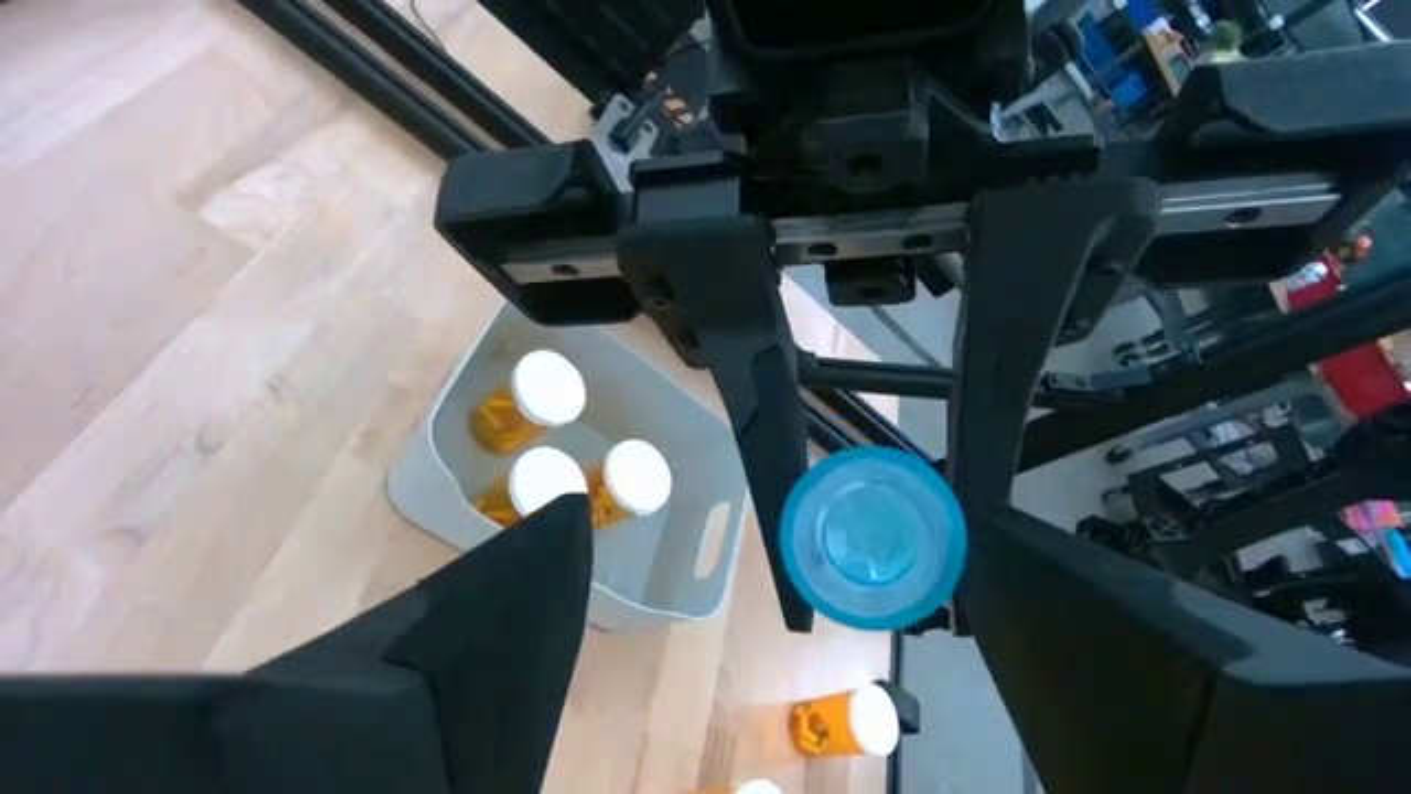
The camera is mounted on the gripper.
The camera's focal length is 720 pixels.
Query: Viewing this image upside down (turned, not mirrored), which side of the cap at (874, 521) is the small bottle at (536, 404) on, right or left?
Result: right
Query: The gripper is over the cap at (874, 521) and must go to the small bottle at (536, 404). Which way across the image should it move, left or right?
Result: left
